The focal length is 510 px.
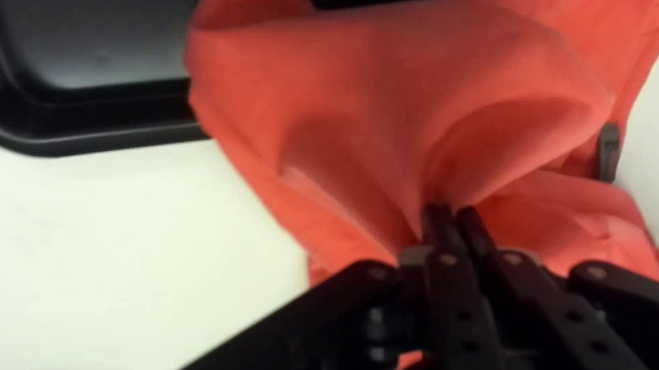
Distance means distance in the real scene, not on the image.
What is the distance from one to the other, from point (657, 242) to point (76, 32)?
41.3 cm

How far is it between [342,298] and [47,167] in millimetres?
236

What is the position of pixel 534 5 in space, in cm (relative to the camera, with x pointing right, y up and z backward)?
(10.5, 9.2, -25.4)

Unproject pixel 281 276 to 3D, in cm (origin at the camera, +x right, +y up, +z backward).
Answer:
(-3.3, -6.3, -35.0)

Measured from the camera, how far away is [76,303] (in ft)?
1.109

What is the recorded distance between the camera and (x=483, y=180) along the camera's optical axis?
16.6cm

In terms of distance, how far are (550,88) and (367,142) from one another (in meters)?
0.063

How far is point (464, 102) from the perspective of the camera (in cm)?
16.0

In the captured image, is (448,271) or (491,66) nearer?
(448,271)

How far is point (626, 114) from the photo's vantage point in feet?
1.015

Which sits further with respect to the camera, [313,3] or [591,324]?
[313,3]

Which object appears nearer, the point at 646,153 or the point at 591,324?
the point at 591,324

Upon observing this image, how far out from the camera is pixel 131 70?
0.262 meters

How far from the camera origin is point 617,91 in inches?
11.75

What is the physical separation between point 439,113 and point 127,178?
0.203 m

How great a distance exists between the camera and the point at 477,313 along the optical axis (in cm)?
9.7

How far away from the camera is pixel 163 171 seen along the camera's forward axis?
29.6 cm
